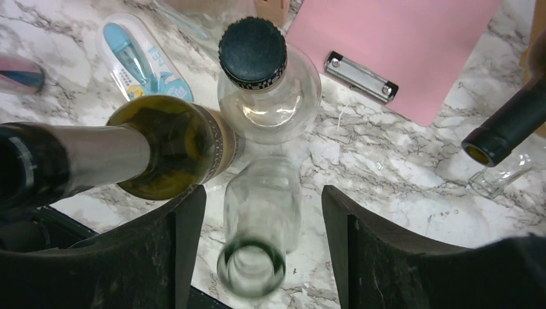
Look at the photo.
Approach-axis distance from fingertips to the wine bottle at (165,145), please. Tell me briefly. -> The axial distance from the jaws to the wine bottle at (165,145) is 2.9 centimeters.
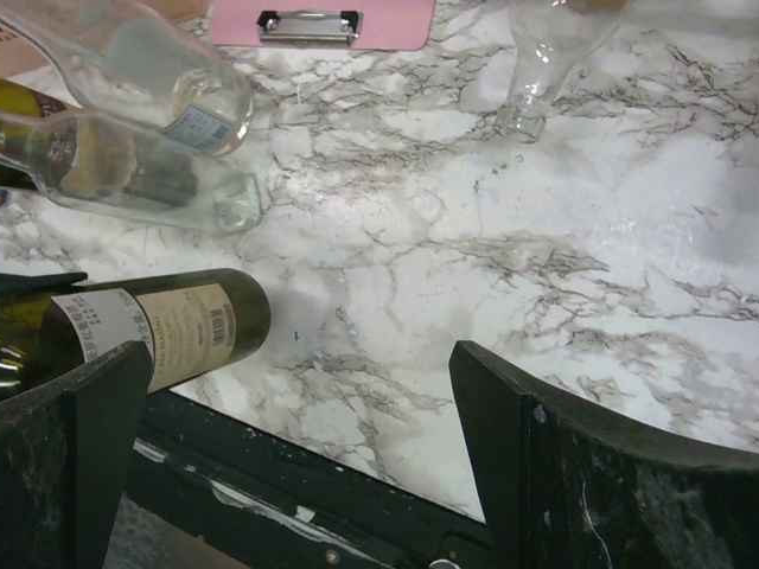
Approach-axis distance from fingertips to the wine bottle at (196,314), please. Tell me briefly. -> The axial distance from the jaws to the wine bottle at (196,314) is 11.5 centimeters.
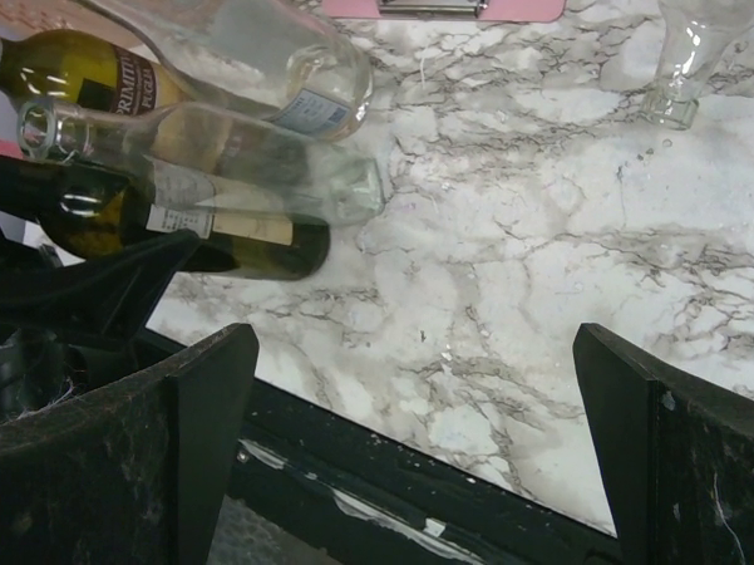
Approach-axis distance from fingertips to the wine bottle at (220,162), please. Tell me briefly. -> The axial distance from the jaws to the wine bottle at (220,162) is 18.8 centimeters.
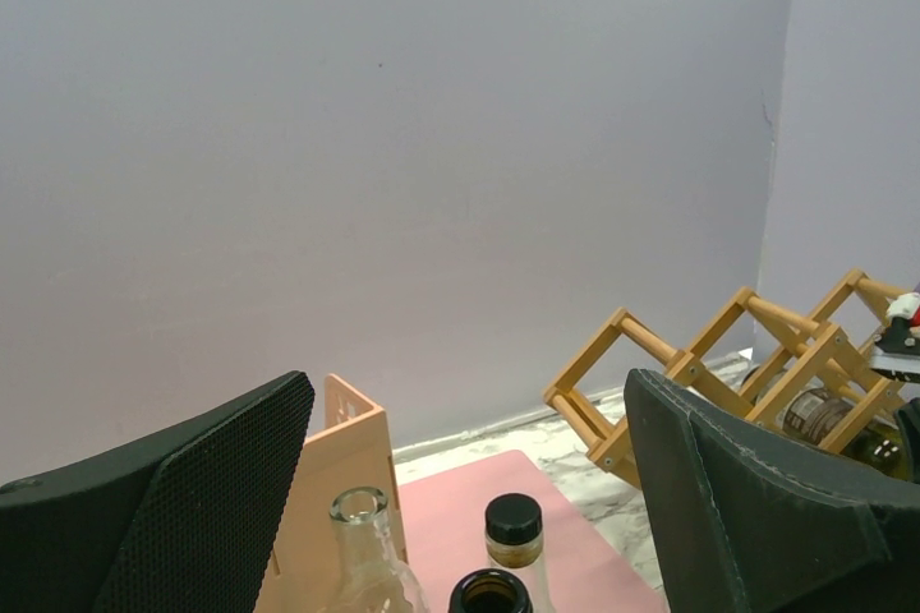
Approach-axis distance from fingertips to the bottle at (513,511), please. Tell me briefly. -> The axial distance from the jaws to the bottle at (513,511) is 1.9 centimeters.
